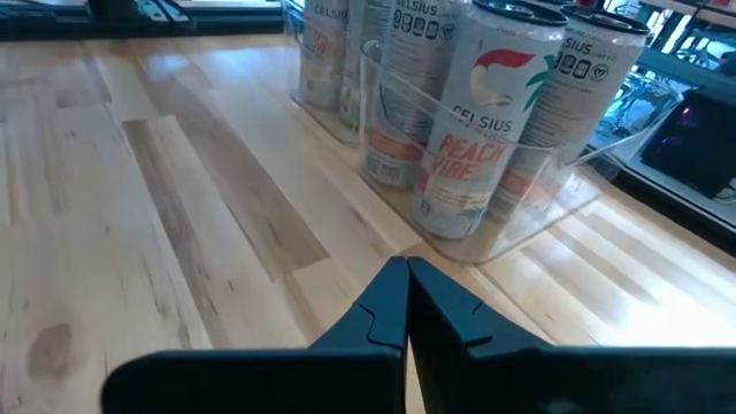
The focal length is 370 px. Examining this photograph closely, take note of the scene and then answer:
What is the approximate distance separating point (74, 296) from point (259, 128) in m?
0.217

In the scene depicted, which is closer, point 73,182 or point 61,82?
point 73,182

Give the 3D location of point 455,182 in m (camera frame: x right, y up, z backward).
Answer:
(0.056, 0.018, -0.255)

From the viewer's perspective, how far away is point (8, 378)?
0.557 ft

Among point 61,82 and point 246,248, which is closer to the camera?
point 246,248

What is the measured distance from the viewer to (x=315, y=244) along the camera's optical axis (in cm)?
26.5

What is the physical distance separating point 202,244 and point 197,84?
253mm

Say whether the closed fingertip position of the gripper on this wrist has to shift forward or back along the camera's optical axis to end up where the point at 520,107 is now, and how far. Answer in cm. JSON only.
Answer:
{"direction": "forward", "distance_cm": 10.7}

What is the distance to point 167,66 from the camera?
0.445m

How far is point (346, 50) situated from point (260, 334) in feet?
0.887

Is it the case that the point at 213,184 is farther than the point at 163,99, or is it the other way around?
the point at 163,99

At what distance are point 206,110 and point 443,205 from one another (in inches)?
10.47

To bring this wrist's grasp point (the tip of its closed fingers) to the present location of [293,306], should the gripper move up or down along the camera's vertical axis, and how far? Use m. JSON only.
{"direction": "down", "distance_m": 0.041}

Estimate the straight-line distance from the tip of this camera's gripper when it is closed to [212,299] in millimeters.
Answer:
156

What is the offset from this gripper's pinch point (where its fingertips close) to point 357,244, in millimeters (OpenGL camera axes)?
(-23, -8, -163)

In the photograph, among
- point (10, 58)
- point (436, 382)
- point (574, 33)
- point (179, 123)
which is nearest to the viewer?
point (436, 382)

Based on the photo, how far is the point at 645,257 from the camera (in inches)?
12.49

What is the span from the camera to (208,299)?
21.7 centimetres

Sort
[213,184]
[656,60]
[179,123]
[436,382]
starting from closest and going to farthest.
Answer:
[436,382] < [213,184] < [179,123] < [656,60]

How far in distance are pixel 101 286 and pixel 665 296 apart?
389 millimetres

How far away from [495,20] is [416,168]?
124mm

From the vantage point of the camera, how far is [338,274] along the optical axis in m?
0.248

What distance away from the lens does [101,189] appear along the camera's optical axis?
27.1 centimetres

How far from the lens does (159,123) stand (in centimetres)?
34.8

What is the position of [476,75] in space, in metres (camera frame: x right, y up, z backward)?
(0.061, 0.078, -0.219)

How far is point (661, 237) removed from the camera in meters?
0.344

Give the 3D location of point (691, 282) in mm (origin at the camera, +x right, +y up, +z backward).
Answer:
(261, -61, -302)
